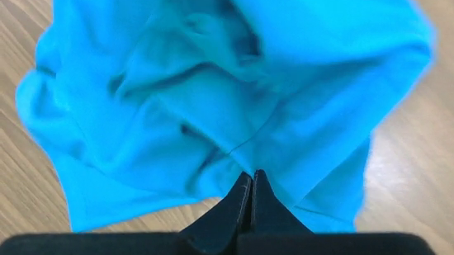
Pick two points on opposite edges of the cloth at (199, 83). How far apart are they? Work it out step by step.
True size ≈ 28.0 cm
Edges: (21, 83), (413, 83)
Apparent size = 413 − 21 = 392 px
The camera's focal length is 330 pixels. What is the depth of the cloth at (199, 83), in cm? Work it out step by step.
Depth = focal length × true size / apparent size = 330 × 28.0 / 392 = 23.6 cm
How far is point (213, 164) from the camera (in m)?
0.231
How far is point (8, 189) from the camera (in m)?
0.275
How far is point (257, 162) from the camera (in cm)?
22.1
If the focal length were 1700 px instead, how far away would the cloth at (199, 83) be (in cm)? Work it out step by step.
Depth = focal length × true size / apparent size = 1700 × 28.0 / 392 = 121.4 cm
